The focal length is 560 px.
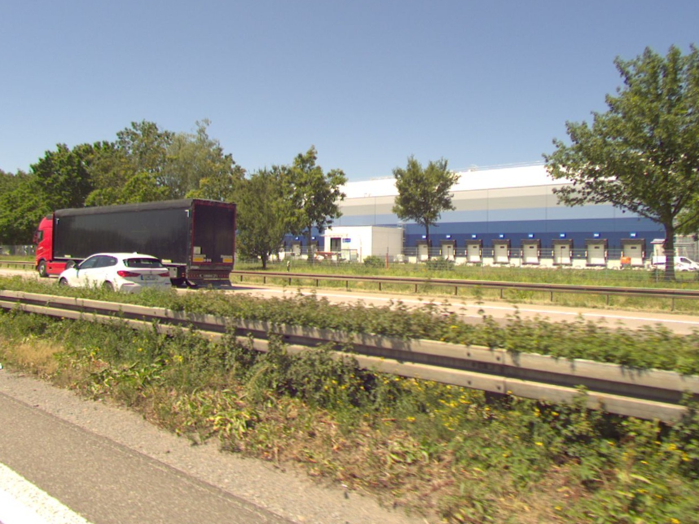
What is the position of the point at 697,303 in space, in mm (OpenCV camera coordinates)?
(12794, 1451, 21818)

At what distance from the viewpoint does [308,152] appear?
165ft

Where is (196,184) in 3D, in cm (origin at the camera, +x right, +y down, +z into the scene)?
(-1759, -870, 6324)

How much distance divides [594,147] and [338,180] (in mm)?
23247

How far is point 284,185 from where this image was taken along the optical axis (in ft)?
159

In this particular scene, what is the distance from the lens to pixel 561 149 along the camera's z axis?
1465 inches

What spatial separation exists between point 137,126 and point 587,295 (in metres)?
57.9

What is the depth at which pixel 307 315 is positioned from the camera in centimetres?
1429

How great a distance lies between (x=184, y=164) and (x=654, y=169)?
50918 millimetres

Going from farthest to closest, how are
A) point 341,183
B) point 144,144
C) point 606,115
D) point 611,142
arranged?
1. point 144,144
2. point 341,183
3. point 606,115
4. point 611,142

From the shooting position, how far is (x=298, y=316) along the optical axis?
14.0 meters

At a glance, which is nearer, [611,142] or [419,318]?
[419,318]

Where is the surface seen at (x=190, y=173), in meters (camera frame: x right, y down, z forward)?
(-18.21, -9.79, 62.62)

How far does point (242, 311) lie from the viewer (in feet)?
48.9

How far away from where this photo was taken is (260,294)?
6.45 meters

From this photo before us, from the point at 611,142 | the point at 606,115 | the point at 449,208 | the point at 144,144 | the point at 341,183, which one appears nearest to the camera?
the point at 611,142

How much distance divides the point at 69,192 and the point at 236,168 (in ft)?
77.7

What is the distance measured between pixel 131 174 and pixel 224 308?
59.0 m

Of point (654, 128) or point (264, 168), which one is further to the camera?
point (264, 168)

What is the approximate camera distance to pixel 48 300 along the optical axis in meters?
8.22

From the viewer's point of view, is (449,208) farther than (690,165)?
Yes

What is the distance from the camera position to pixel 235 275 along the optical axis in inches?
541

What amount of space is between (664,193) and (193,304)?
2951 cm
